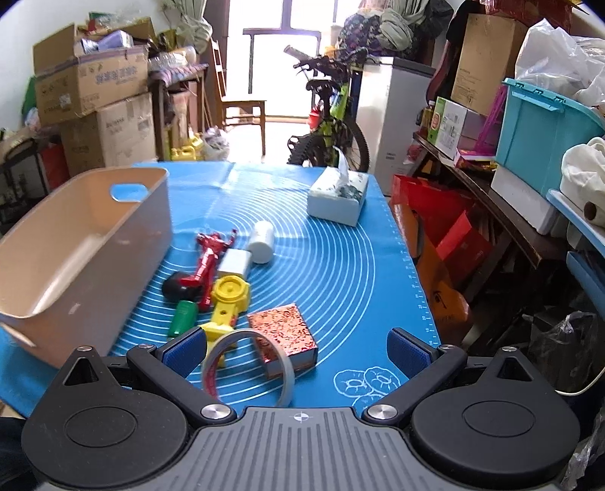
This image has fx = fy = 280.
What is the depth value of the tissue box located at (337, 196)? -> 477 mm
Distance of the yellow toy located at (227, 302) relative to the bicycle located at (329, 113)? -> 983 mm
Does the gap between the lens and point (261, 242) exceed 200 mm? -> yes
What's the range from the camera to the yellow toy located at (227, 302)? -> 321 mm
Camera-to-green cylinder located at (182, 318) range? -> 297 mm
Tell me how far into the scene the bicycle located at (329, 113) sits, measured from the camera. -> 1022 mm
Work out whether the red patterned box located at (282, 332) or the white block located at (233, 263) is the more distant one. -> the white block
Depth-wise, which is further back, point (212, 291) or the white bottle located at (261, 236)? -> the white bottle located at (261, 236)
